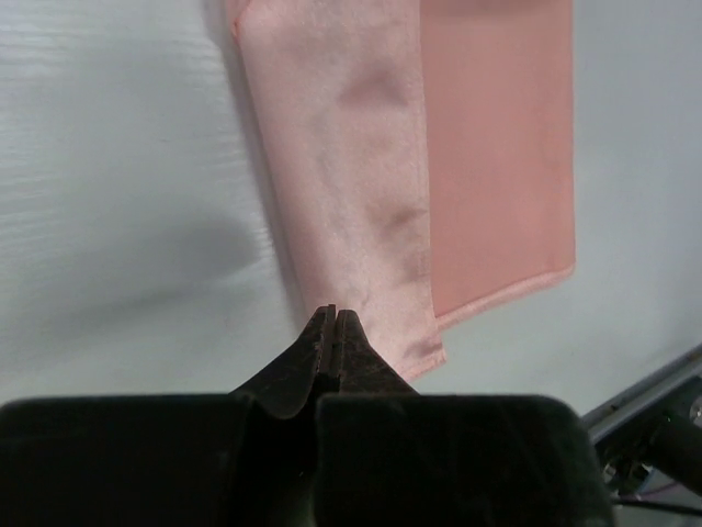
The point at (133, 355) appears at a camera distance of 164 millimetres.
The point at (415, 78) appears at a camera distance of 185 millimetres.
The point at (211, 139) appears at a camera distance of 155 millimetres.
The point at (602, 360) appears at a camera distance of 367 millimetres.
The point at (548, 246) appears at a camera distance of 270 millimetres.
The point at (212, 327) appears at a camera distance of 177 millimetres.
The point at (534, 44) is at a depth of 215 millimetres.
